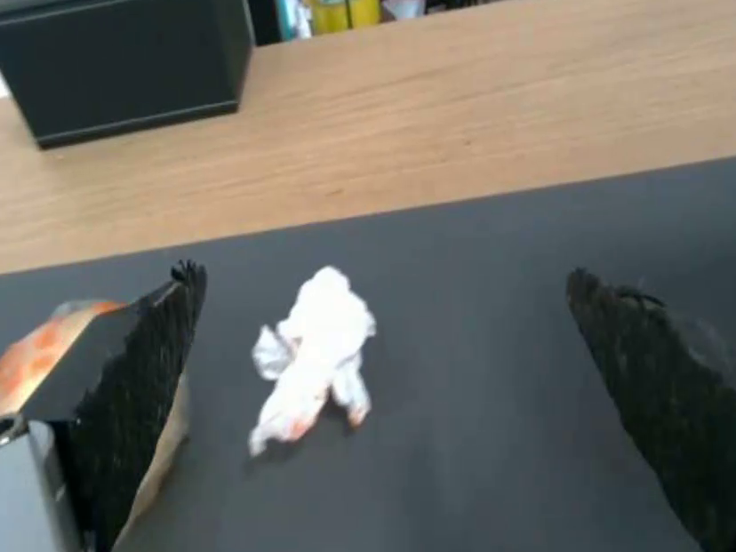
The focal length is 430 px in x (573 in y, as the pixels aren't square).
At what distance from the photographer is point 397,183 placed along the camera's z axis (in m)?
0.317

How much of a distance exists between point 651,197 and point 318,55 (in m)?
0.319

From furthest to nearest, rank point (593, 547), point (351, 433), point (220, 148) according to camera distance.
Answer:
1. point (220, 148)
2. point (351, 433)
3. point (593, 547)

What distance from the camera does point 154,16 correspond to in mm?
352

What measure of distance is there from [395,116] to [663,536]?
0.284m

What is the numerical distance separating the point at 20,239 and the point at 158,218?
110 mm

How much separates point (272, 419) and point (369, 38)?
375 millimetres

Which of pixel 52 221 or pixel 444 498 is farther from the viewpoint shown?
pixel 52 221

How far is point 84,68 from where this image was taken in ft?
1.205

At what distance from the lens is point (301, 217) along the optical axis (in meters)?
0.304

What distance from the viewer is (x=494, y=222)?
0.283 m

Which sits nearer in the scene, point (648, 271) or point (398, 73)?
point (648, 271)

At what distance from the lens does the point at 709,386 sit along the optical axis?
0.080 meters

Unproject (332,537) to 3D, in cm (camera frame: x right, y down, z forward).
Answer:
(-1.5, 8.3, 18.1)

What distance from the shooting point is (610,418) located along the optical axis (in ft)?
0.666

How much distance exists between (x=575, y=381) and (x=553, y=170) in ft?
0.462

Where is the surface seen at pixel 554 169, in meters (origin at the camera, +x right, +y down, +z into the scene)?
(0.132, -0.057, 0.313)

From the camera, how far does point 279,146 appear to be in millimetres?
360

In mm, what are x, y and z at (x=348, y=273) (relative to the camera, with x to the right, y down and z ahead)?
(-12, -1, 265)

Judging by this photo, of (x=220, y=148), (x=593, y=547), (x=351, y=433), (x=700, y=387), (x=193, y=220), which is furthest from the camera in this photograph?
(x=220, y=148)

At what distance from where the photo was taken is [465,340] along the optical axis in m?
0.232

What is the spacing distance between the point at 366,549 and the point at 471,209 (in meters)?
0.178
